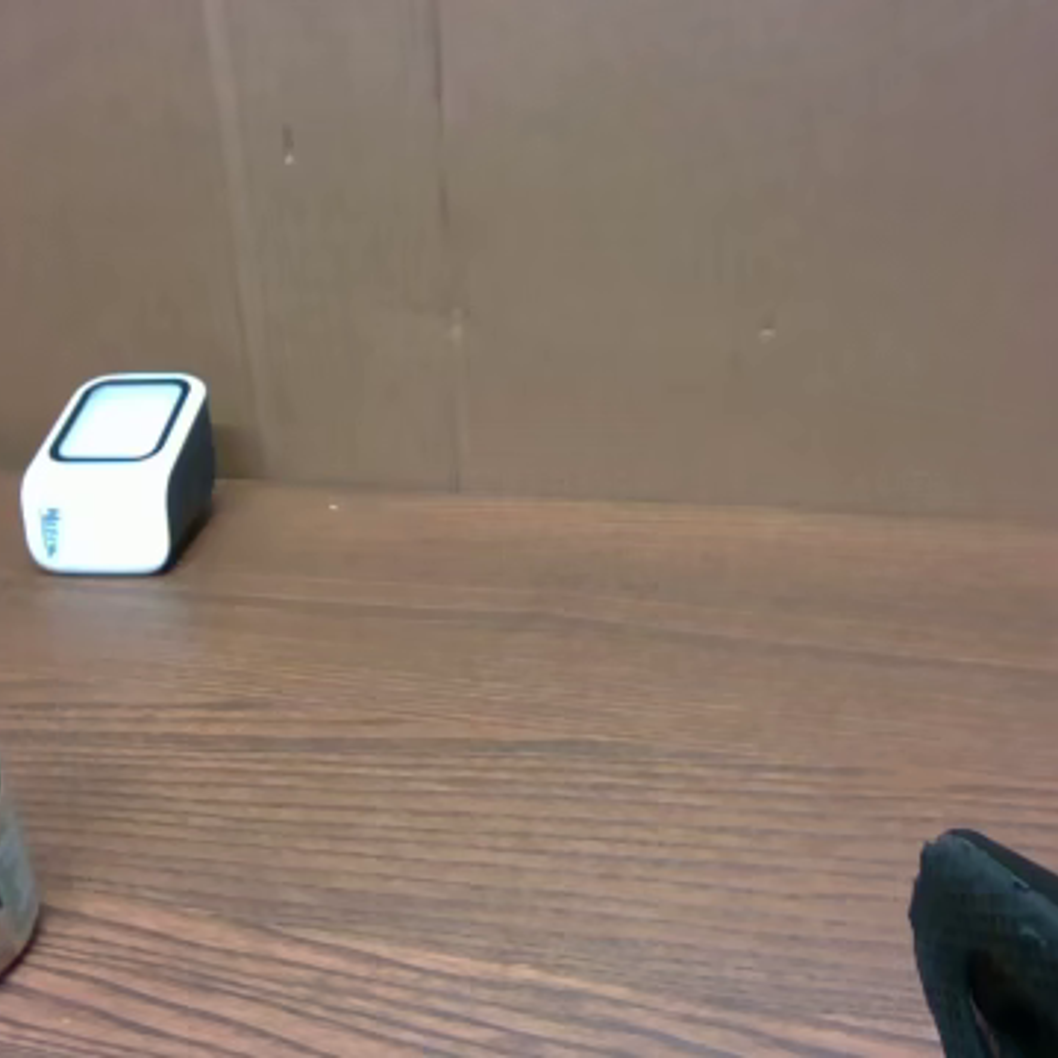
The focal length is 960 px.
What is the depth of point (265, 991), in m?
0.30
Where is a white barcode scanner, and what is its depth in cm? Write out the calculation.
Location: (121, 474)
Edge pixels: (27, 473), (213, 473)
Span in the image = 213 - 27 = 186 px
Real span ≈ 10.9 cm
Depth = focal length * real span / span in the image = 960 * 10.9 / 186 = 56.3 cm
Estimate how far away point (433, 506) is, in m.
0.64
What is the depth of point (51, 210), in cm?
65.6
